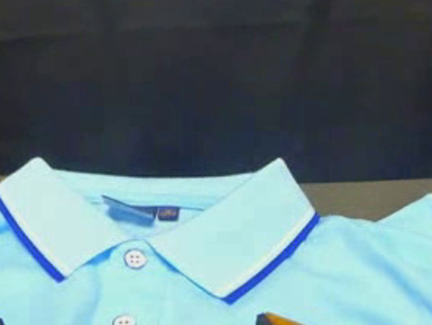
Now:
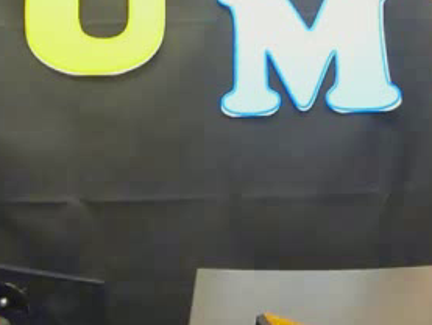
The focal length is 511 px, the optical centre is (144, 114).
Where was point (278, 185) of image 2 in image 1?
[160, 16]
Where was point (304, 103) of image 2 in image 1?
out of view
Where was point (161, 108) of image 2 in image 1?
out of view
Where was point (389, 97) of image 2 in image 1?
out of view
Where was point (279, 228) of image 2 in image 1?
[168, 69]
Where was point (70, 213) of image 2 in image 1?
out of view
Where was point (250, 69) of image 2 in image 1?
out of view
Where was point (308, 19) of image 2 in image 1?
out of view
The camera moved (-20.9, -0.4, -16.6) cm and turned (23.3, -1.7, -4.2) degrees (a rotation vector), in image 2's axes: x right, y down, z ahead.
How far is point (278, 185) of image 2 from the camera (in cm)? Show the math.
In image 1: (160, 16)
Lens distortion: too large to triangulate
Depth by eye ≈ 96.2 cm
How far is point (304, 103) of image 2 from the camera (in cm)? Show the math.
In image 1: out of view, so can't triangulate
Depth by eye ≈ 95.9 cm
